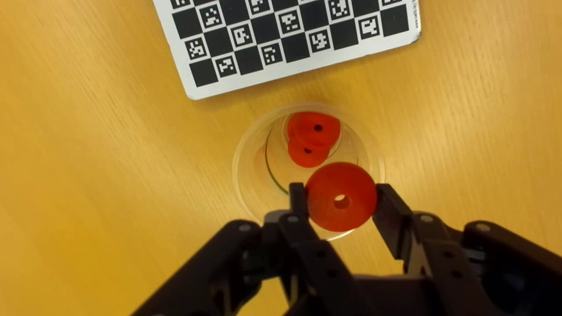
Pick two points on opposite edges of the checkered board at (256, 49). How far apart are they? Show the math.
Real size ≈ 17.8 cm
Edges: (171, 49), (388, 49)
Size in pixels = 388 - 171 = 217 px
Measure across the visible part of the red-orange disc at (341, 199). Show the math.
Real size ≈ 3.6 cm
Edges: (337, 162), (346, 230)
Size in pixels = √((346 - 337)² + (230 - 162)²) = 69 px
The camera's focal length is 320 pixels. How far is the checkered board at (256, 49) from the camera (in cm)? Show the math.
Distance = focal length × real size / size in pixels = 320 × 17.8 / 217 = 26.2 cm
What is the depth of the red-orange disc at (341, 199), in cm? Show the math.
Distance = focal length × real size / size in pixels = 320 × 3.6 / 69 = 16.7 cm
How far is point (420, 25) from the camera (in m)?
0.253
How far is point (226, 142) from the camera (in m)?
0.314
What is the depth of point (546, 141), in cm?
27.8
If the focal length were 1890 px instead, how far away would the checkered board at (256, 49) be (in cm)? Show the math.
Distance = focal length × real size / size in pixels = 1890 × 17.8 / 217 = 155.0 cm
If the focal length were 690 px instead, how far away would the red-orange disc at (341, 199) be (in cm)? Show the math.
Distance = focal length × real size / size in pixels = 690 × 3.6 / 69 = 36.0 cm
